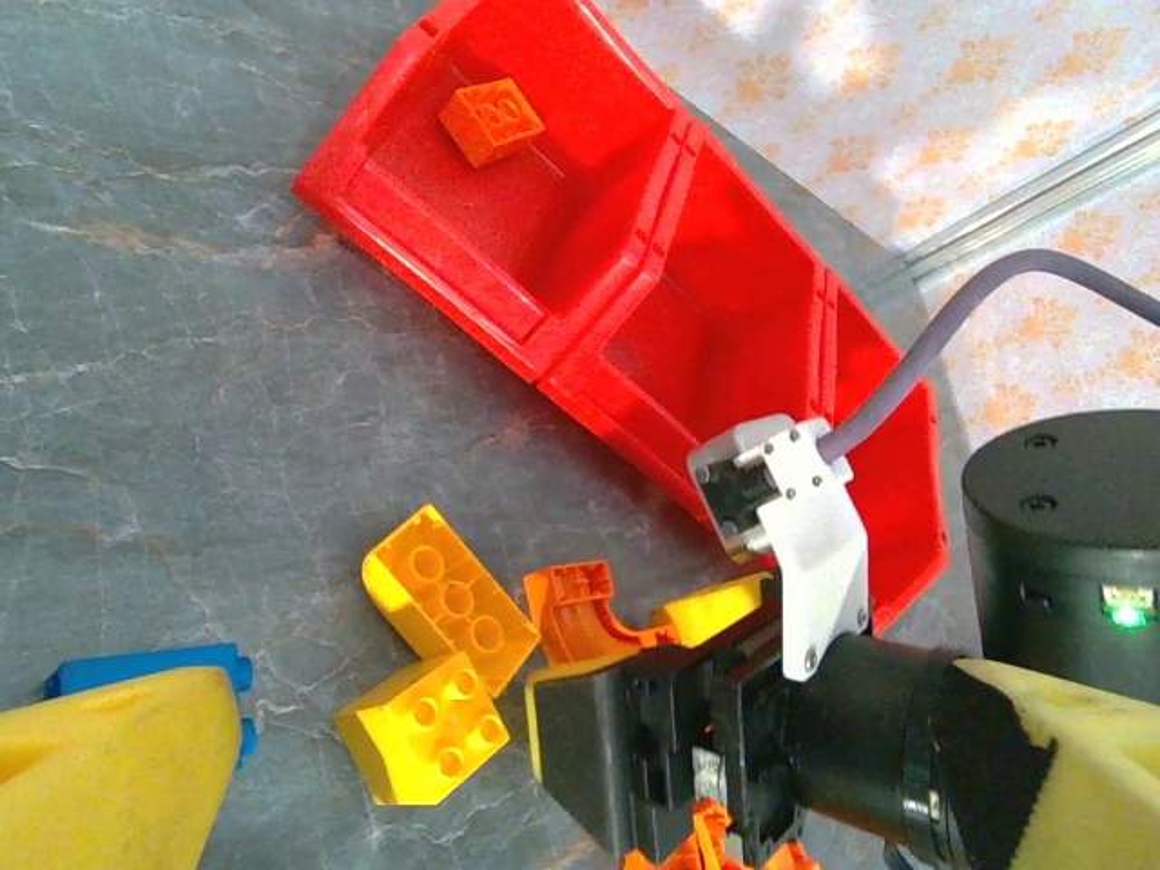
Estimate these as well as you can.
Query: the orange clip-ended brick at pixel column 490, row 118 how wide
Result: 3.7 cm
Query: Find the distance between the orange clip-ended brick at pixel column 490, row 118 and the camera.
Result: 35.9 cm
